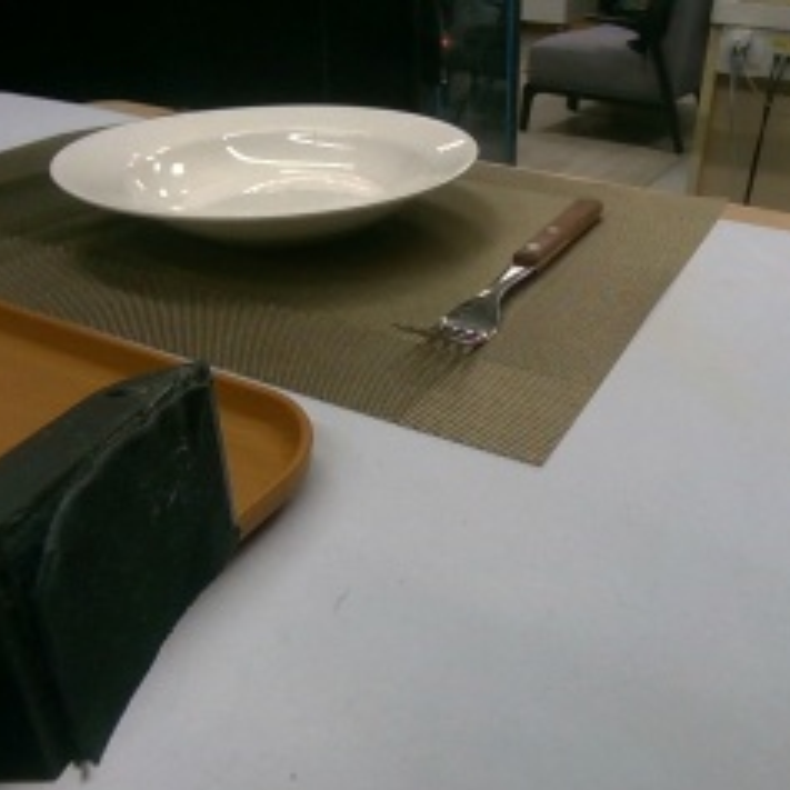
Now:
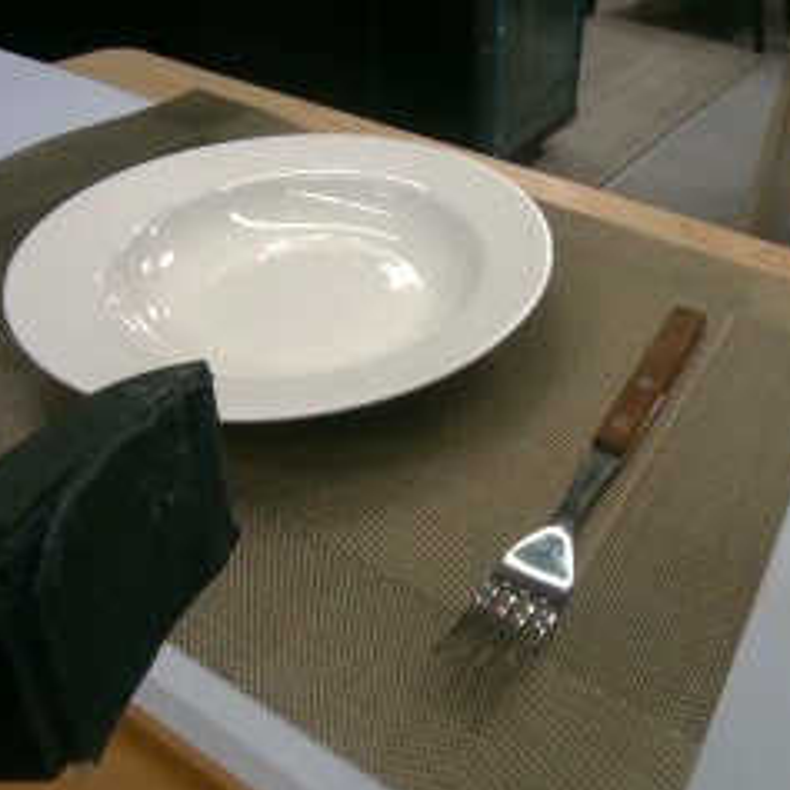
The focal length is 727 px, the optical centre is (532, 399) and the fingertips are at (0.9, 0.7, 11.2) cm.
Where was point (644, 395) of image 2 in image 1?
[553, 235]
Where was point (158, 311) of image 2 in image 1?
[175, 191]
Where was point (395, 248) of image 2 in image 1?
[360, 174]
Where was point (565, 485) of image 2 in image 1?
[492, 279]
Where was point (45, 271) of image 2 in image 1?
[78, 166]
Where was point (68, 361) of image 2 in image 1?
[107, 199]
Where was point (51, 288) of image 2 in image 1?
[88, 171]
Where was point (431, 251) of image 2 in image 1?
[387, 171]
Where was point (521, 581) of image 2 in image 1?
[460, 322]
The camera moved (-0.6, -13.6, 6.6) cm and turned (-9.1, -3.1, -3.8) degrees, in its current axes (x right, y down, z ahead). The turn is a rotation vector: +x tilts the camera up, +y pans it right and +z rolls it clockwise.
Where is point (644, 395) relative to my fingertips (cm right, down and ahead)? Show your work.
In image 1: (553, 235)
Lens distortion: small
Corrected for the turn = (553, 235) rotated by (9.1, 3.1, 3.8) degrees = (610, 111)
Parallax in y = 111 - 395 = -284 px
Pixels from centre = 111 - 399 = -288 px
Depth = (focal length × move down - pixels from centre × move ahead) / parallax = (727 × (-13.6) - (-288) × 6.6) / (-284) = (-9887.2 - (-1900.8)) / (-284) = -7986.4 / (-284) = 28.1 cm
Right of the camera = (x - centre x) × depth / focal length = (644 - 532) × 28.1 / 727 = 4.3 cm
Down from the camera = (y - centre y) × depth / focal length = (395 - 399) × 28.1 / 727 = -0.2 cm
Offset = (right, down, depth) - fingertips = (4.3, -0.2, 28.1) - (0.9, 0.7, 11.2) = (3.4, -0.9, 16.9) cm
Is that point where the fingertips would close? no
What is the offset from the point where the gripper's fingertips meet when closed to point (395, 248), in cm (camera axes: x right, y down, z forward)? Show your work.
In image 1: (360, 174)
Lens distortion: small
Corrected for the turn = (360, 174) rotated by (9.1, 3.1, 3.8) degrees = (411, 33)
Parallax in y = 33 - 248 = -215 px
Pixels from centre = 33 - 399 = -366 px
Depth = (focal length × move down - pixels from centre × move ahead) / parallax = (727 × (-13.6) - (-366) × 6.6) / (-215) = (-9887.2 - (-2415.6)) / (-215) = -7471.6 / (-215) = 34.8 cm
Right of the camera = (x - centre x) × depth / focal length = (395 - 532) × 34.8 / 727 = -6.6 cm
Down from the camera = (y - centre y) × depth / focal length = (248 - 399) × 34.8 / 727 = -7.2 cm
Offset = (right, down, depth) - fingertips = (-6.6, -7.2, 34.8) - (0.9, 0.7, 11.2) = (-7.5, -7.9, 23.6) cm
Is that point where the fingertips would close? no
